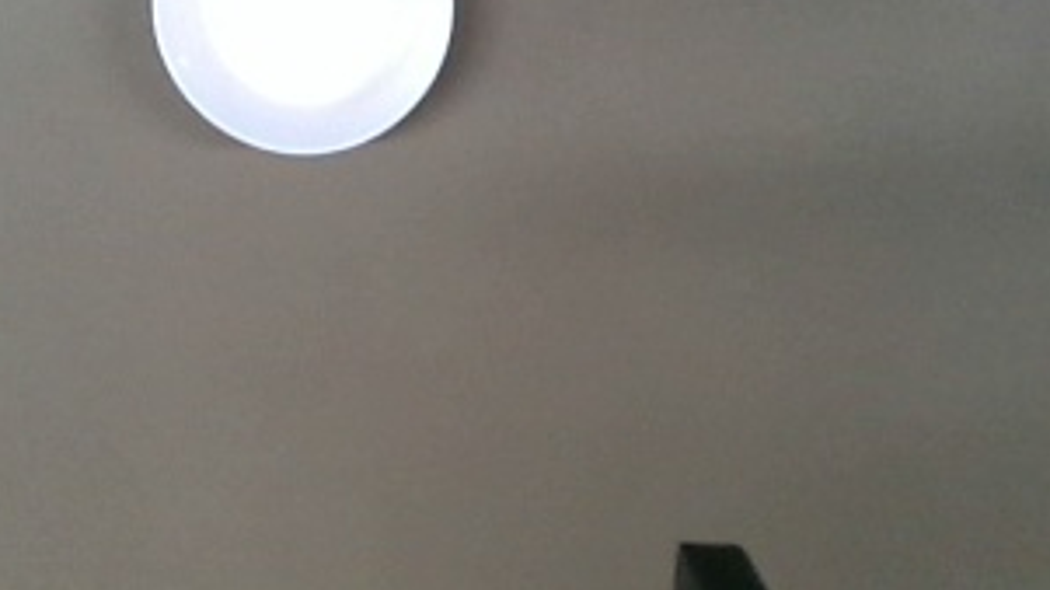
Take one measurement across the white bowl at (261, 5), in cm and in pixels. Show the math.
Real size: about 12.2 cm
Endpoints: (155, 5), (451, 5)
Size in pixels = 451 - 155 = 296 px
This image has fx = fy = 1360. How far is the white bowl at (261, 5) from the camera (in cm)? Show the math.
Distance from the camera = focal length * real size / size in pixels = 1360 * 12.2 / 296 = 56.1 cm
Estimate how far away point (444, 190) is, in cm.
59.0
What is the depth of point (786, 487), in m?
0.61
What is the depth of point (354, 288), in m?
0.60
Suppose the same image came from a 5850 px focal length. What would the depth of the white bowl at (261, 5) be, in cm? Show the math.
Distance from the camera = focal length * real size / size in pixels = 5850 * 12.2 / 296 = 241.1 cm
